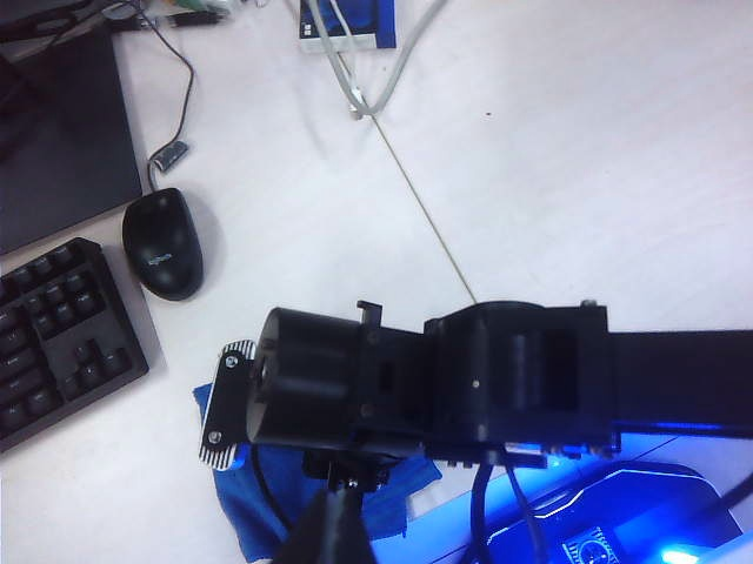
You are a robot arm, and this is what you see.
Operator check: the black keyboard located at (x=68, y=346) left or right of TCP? Left.
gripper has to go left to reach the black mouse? Yes.
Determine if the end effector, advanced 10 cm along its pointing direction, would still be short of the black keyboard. Yes.
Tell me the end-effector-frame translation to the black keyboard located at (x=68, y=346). Left by 26.3 cm / down by 18.7 cm / forward by 30.5 cm.
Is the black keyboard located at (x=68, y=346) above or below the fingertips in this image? Above.
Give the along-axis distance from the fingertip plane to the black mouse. Approximately 36.3 cm.
